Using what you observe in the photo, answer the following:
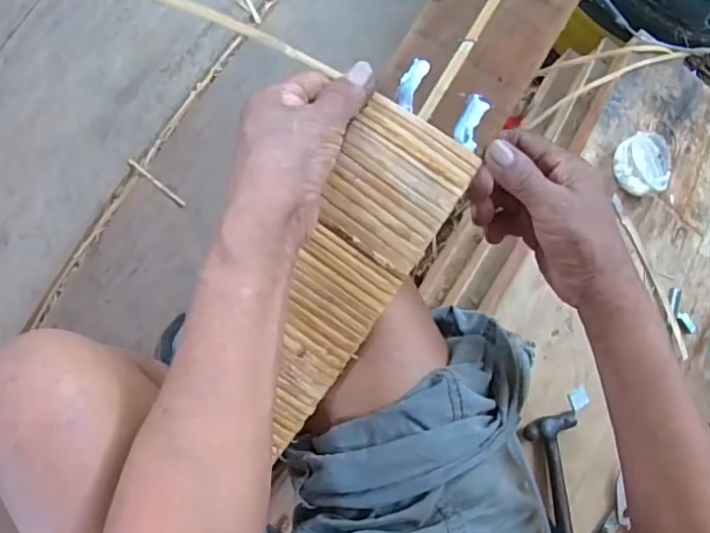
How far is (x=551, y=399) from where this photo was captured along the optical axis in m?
0.545

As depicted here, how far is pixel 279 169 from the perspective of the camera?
305 mm

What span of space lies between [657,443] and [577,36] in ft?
2.375

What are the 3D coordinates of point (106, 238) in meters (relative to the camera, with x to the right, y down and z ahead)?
(-0.339, -0.043, 0.786)

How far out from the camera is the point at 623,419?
34.5 cm

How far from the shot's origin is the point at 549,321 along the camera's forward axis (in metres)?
0.547

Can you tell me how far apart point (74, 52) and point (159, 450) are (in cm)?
74.2

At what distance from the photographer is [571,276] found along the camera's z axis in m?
0.355

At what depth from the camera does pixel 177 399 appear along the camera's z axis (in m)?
0.276

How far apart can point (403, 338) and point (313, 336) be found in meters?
0.058

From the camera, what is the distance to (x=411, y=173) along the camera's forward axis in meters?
0.355

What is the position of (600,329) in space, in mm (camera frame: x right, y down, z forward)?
(153, 36, 353)

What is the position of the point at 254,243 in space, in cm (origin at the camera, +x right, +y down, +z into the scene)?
(-4.9, -1.2, 29.5)

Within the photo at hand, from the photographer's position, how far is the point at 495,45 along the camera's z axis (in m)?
0.337

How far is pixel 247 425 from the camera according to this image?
0.284 meters
